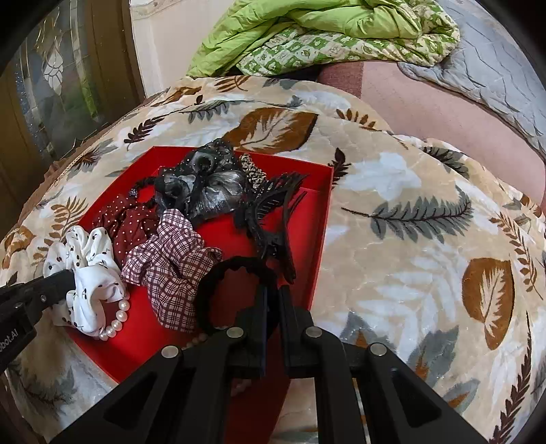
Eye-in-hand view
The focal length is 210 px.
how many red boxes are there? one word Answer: one
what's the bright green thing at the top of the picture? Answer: a bunched-up blanket
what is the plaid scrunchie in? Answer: the red box
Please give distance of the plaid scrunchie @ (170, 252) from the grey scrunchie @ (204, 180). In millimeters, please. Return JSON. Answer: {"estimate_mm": 77}
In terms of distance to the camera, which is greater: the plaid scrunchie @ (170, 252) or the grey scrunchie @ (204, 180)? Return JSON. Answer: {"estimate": "grey scrunchie"}
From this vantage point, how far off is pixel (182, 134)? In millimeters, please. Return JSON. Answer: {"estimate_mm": 326}
